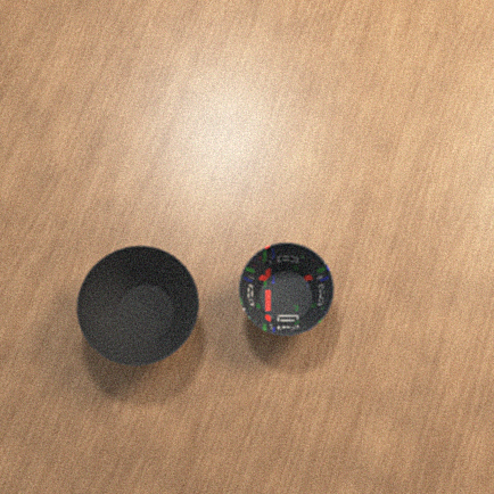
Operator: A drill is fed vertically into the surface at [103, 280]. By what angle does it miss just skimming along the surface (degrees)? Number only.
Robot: 32
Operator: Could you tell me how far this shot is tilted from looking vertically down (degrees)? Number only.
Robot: 15
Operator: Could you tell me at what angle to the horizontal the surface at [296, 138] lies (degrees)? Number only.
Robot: 0
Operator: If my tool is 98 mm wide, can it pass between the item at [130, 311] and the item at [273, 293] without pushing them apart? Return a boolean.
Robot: false
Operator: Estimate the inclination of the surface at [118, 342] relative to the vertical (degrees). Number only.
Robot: 41
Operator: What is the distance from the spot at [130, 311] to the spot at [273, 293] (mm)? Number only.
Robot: 202
